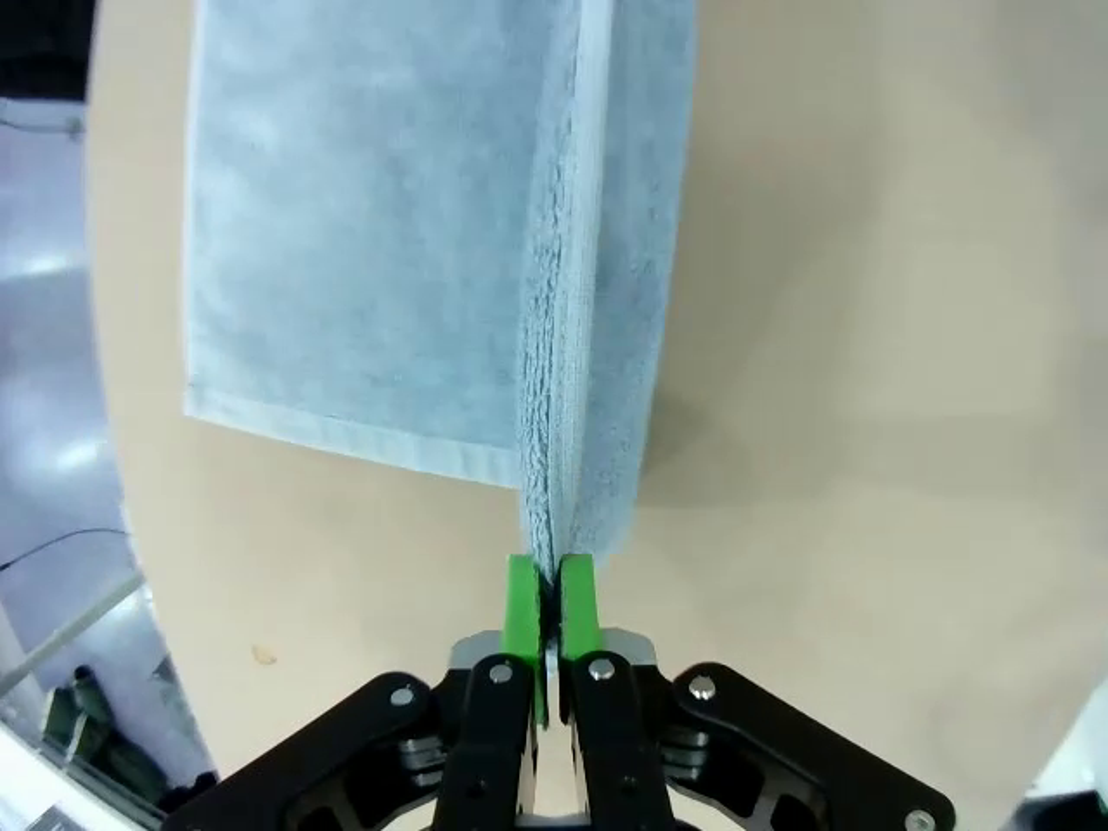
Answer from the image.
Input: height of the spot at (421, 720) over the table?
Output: 16.6 cm
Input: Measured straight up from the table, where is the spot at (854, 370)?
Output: 0.0 cm
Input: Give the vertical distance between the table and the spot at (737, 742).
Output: 16.0 cm
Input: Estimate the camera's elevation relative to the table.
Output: 23.2 cm
